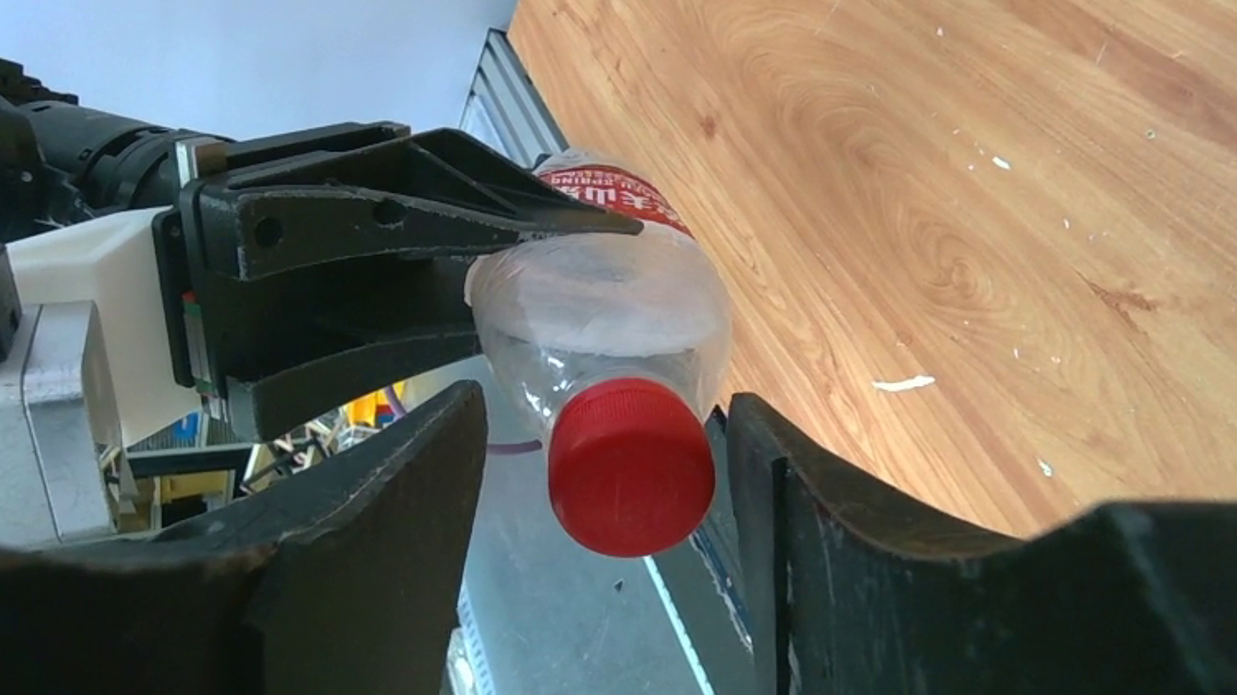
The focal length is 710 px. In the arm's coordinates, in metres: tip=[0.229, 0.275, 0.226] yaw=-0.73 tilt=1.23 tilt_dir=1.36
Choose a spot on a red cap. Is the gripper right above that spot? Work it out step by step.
Red cap: pixel (631, 474)
Spot straight below the gripper: (1071, 383)
Error right in the image ≈ 0.022 m (measured parallel to the ground, though from here the point appears left of the landing spot)
Error up in the image ≈ -0.013 m
Image right, in the arm's axes = (cos(yaw), sin(yaw)) = (cos(-0.73), sin(-0.73)) = (0.745, -0.667)
Image up, in the arm's axes = (-sin(yaw), cos(yaw)) = (0.667, 0.745)
Move = error right × image right + error up × image up = 0.022 × (0.745, -0.667) + (-0.013) × (0.667, 0.745) = (0.008, -0.024) m
New position = tip + move = (0.229, 0.275) + (0.008, -0.024) = (0.237, 0.251) m
Length of the move = √(0.008² + (-0.024)²) = 0.025 m
Lined up (within 0.02 m)? 0.025 ≥ 0.02, so no
